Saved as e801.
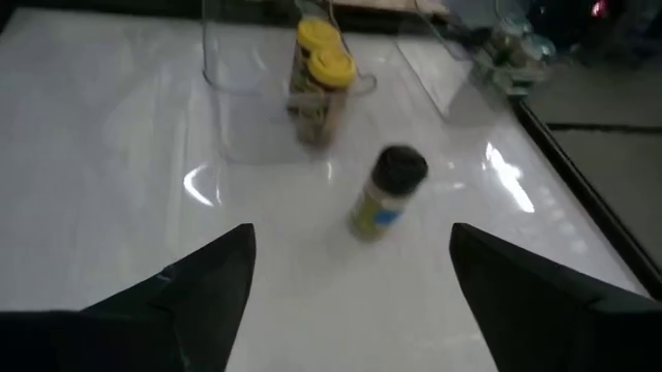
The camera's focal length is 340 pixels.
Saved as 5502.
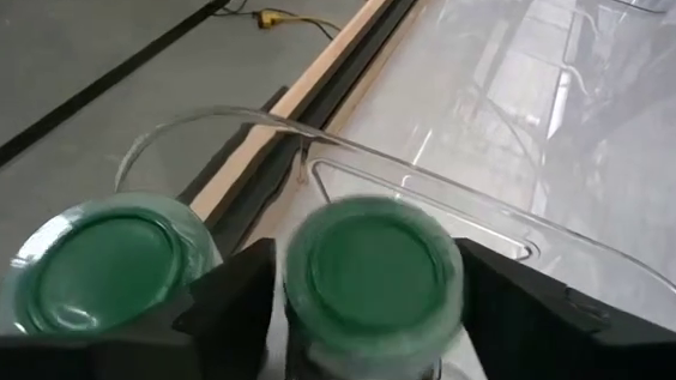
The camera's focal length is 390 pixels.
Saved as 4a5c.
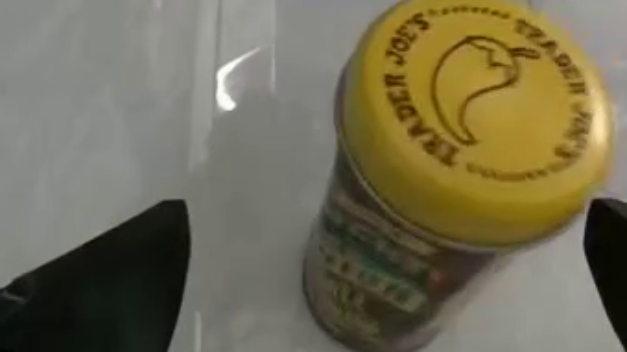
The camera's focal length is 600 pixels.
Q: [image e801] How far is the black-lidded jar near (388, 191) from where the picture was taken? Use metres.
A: Roughly 0.286 m.
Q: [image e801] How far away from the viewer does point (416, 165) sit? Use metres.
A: Roughly 0.284 m.
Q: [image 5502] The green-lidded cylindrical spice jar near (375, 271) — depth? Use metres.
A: Roughly 0.086 m.
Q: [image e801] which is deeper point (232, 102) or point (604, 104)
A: Point (604, 104).
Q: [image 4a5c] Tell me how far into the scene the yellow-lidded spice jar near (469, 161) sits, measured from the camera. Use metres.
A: Roughly 0.093 m.
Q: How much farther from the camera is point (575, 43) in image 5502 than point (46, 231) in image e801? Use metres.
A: 0.084 m.
